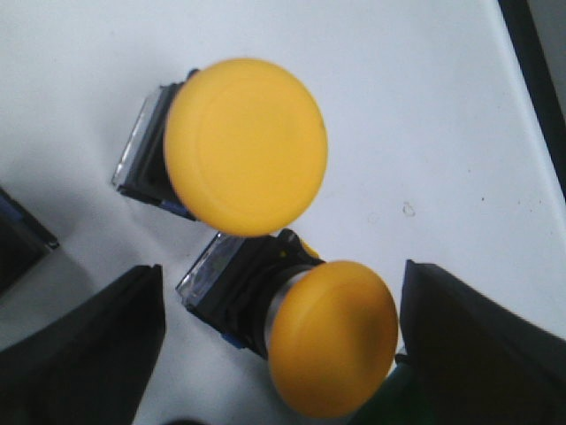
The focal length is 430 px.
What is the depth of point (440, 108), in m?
0.226
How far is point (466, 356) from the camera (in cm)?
8.7
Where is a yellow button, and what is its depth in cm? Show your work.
Pixel: (246, 133)
Endpoints: (245, 59), (245, 235)
Size in the image = 235 - 59 = 176 px
Physical size ≈ 3.8 cm
Depth = focal length · physical size / size in the image = 430 · 3.8 / 176 = 9.3 cm
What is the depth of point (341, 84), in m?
0.195
